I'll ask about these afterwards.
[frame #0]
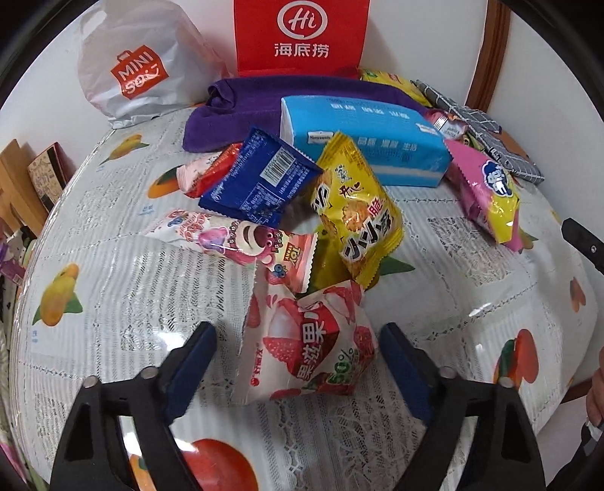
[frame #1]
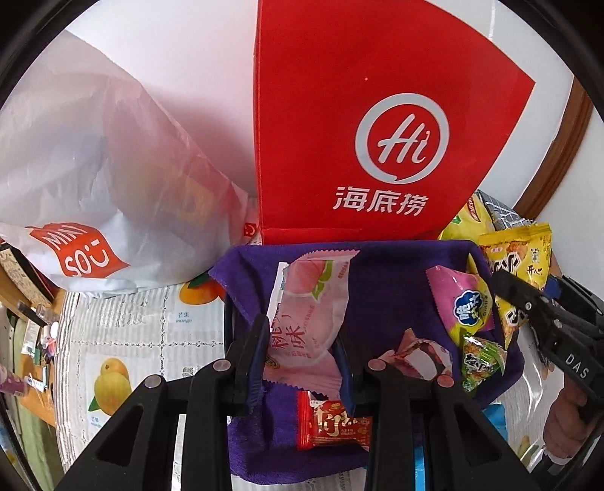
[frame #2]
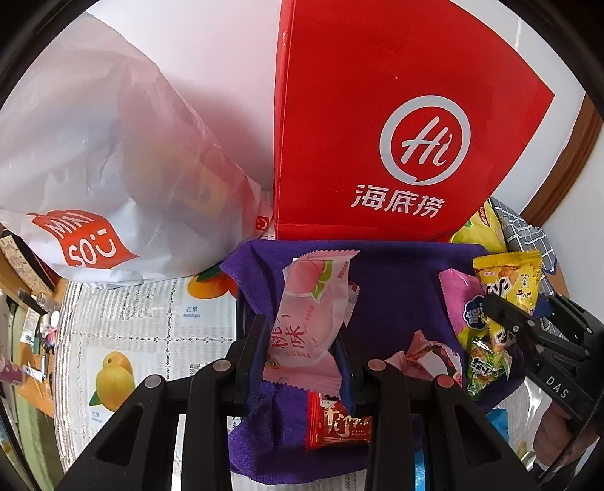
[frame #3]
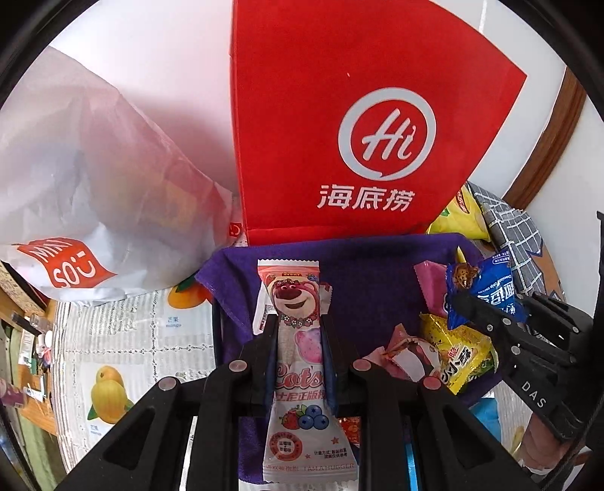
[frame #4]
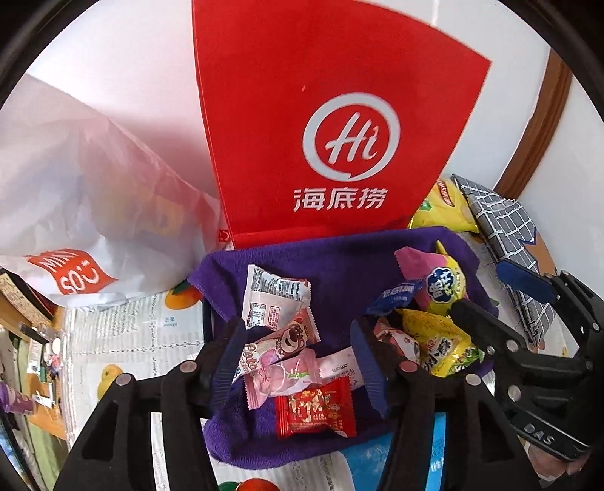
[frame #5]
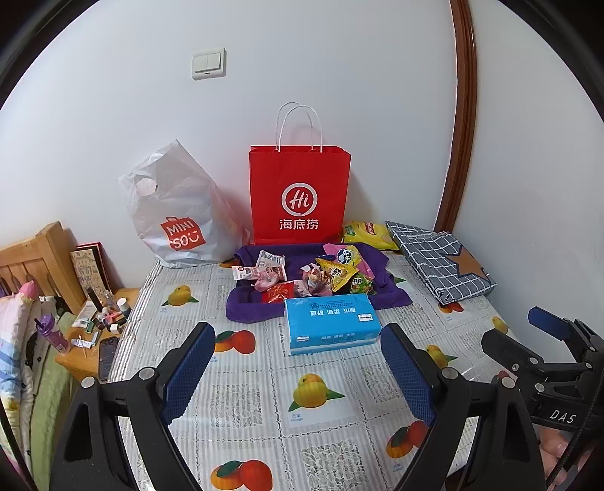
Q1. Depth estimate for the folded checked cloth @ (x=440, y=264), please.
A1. 57.3 cm.

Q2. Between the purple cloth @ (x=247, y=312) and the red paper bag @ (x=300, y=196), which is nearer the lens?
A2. The purple cloth.

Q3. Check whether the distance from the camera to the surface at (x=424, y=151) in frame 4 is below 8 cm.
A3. No.

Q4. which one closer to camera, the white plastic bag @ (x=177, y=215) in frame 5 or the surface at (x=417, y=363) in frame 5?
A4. The surface at (x=417, y=363) in frame 5.

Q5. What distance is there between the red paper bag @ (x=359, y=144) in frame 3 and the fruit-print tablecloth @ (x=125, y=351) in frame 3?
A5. 28.7 cm.

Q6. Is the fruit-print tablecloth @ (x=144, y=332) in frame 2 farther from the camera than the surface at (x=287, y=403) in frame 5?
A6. No.

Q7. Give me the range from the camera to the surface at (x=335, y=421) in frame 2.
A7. 14.7 cm.

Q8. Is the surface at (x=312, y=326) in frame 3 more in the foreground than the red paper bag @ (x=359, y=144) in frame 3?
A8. Yes.

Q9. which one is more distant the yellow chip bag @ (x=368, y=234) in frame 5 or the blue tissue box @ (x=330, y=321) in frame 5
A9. The yellow chip bag.

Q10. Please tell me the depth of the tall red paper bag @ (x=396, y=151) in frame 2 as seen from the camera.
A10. 14.8 cm.

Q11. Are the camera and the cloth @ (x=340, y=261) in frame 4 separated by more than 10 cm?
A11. Yes.

